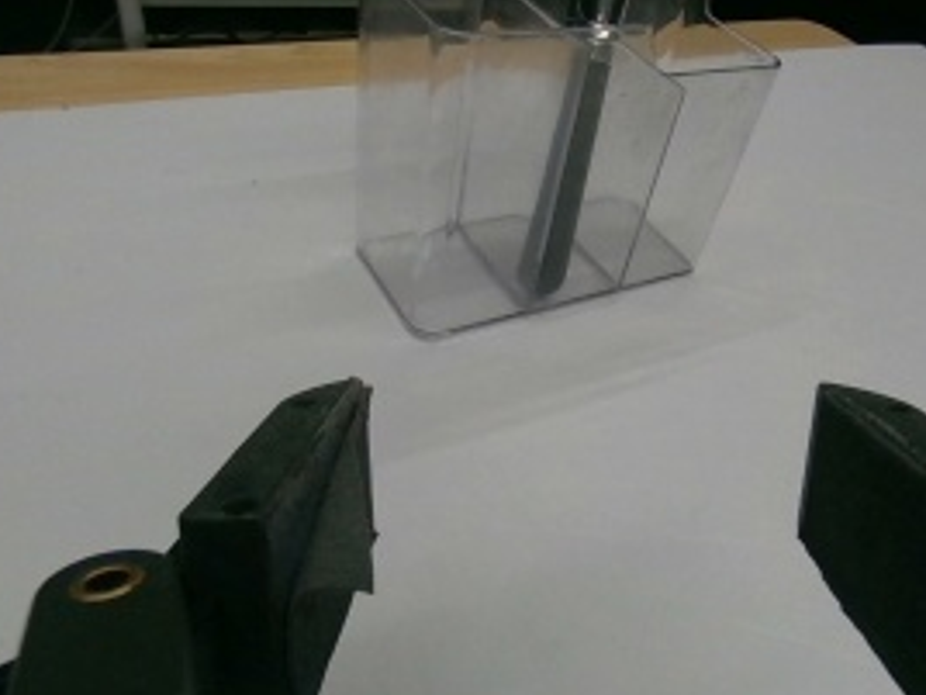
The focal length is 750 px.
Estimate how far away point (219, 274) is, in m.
0.257
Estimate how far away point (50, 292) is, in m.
0.237
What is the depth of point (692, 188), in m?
0.266
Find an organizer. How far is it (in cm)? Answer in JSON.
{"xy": [558, 102], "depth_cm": 20.7}
